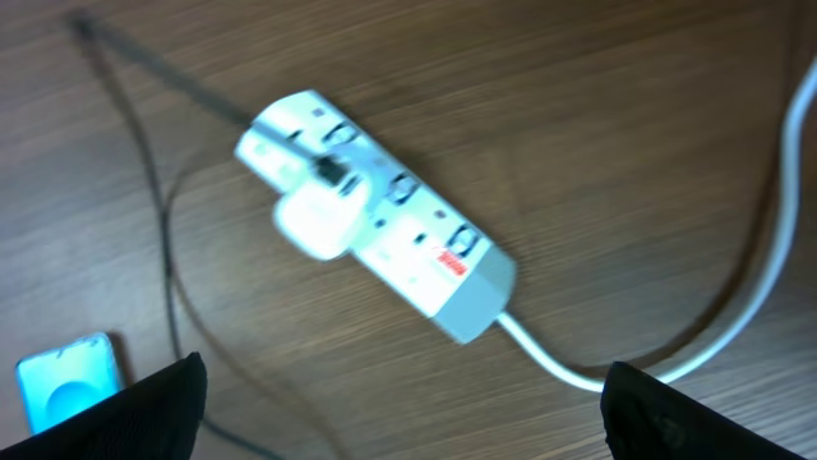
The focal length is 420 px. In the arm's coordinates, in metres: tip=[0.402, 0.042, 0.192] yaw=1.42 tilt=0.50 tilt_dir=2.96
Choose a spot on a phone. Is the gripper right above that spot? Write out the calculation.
Phone: at (69, 377)
Going straight down, the gripper lands at: (399, 296)
Offset right in the picture ≈ -0.230 m
Offset up in the picture ≈ -0.058 m
Picture right, in the arm's axes = (cos(yaw), sin(yaw)) = (cos(1.42), sin(1.42)) = (0.150, 0.989)
Picture up, in the arm's axes = (-sin(yaw), cos(yaw)) = (-0.989, 0.150)
Move = offset right × picture right + offset up × picture up = -0.230 × (0.150, 0.989) + (-0.058) × (-0.989, 0.150) = (0.023, -0.236) m
Target = tip + move = (0.402, 0.042) + (0.023, -0.236) = (0.425, -0.194) m
Length of the move = √(0.023² + (-0.236)²) = 0.237 m
Lined up (within 0.02 m)? 0.237 ≥ 0.02, so no
